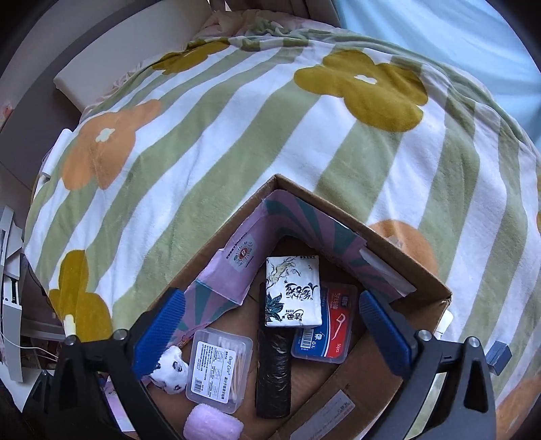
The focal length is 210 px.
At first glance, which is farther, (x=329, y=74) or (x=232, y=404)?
(x=329, y=74)

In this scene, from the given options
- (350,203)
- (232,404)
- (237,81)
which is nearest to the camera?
(232,404)

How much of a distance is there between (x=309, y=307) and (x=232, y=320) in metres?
0.091

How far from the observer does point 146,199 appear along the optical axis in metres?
0.257

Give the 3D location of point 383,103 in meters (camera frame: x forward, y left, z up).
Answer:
(0.232, -0.167, 0.188)

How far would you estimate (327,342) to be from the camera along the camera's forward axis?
0.156 meters

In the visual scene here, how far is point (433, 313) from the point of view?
99mm

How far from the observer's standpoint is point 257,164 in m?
0.251

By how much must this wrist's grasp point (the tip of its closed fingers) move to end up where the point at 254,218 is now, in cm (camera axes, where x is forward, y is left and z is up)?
(2.2, 1.4, 4.5)

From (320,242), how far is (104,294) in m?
0.311

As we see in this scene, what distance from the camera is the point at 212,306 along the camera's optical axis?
0.546 feet

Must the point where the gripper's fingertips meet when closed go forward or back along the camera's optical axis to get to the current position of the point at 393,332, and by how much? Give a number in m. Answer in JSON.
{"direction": "back", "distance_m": 0.060}

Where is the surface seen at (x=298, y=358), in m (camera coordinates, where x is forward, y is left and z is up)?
(0.173, -0.026, -0.125)

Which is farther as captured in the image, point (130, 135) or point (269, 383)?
point (130, 135)

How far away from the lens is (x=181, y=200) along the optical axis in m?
0.251

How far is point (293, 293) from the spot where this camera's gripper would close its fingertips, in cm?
3.7

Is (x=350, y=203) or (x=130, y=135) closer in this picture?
(x=350, y=203)

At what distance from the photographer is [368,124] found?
0.233 metres

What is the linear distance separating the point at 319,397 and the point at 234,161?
28.4 cm

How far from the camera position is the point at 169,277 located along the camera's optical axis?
219 mm

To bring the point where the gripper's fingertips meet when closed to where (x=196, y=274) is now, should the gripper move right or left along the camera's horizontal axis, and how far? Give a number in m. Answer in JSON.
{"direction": "left", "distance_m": 0.052}

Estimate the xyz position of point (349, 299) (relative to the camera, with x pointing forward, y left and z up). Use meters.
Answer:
(0.169, -0.071, -0.062)

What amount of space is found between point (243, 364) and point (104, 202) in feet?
1.081

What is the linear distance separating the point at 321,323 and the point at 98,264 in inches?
13.13

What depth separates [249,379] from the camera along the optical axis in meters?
0.170

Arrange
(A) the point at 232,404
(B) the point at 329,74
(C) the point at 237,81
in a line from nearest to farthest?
(A) the point at 232,404, (B) the point at 329,74, (C) the point at 237,81

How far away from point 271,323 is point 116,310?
0.230 m
